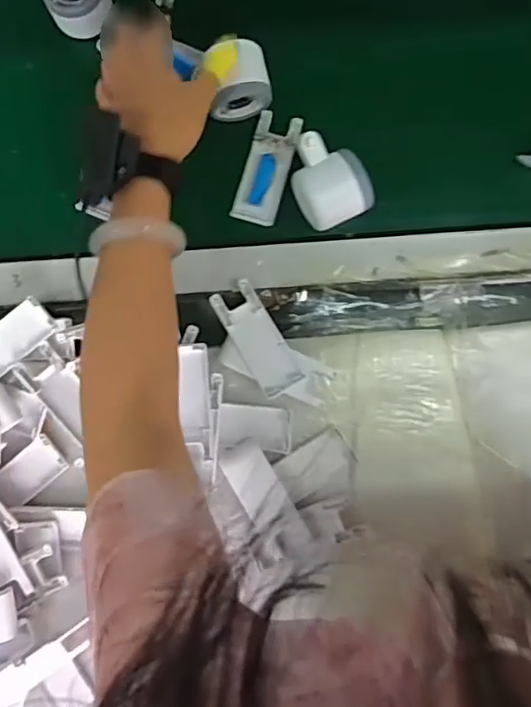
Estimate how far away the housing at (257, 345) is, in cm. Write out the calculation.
Edge pixels: (217, 294), (282, 393)
Real size ~ 10.6 cm
Apparent size = sqrt((282 - 217)**2 + (393 - 294)**2) = 118 px
Focal length ~ 580 px
Distance = focal length * real size / apparent size = 580 * 10.6 / 118 = 52.1 cm
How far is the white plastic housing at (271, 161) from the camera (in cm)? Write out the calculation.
Edge pixels: (294, 118), (261, 226)
Real size ~ 10.8 cm
Apparent size = sqrt((294 - 261)**2 + (226 - 118)**2) = 113 px
Distance = focal length * real size / apparent size = 580 * 10.8 / 113 = 55.4 cm
